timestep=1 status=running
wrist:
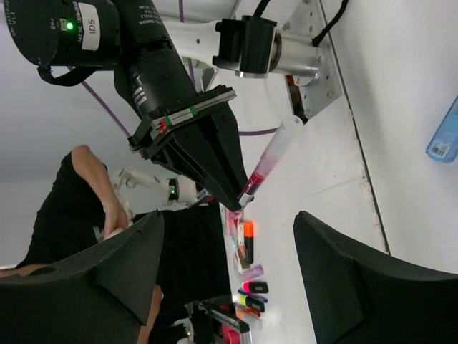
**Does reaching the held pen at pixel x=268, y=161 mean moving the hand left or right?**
right

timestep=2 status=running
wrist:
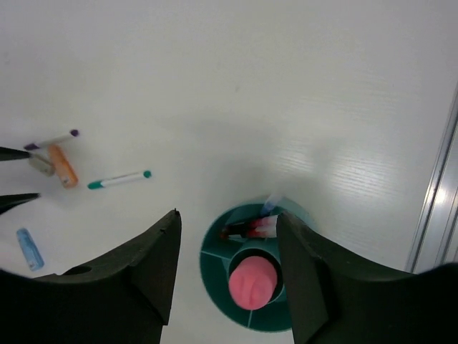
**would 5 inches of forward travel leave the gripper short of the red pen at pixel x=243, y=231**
no

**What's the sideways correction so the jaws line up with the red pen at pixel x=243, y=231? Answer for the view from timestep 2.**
right 0.6 inches

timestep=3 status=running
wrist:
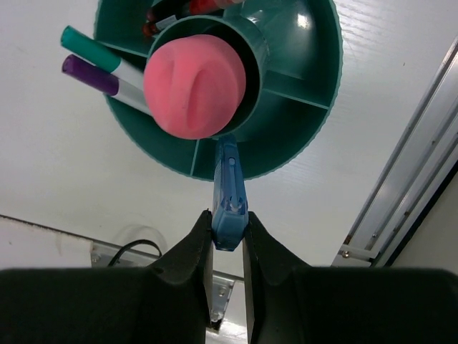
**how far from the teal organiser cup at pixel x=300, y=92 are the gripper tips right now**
3.7 inches

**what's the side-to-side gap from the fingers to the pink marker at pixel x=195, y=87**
left 0.5 inches

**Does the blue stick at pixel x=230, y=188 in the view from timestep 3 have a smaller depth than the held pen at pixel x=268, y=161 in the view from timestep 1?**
yes

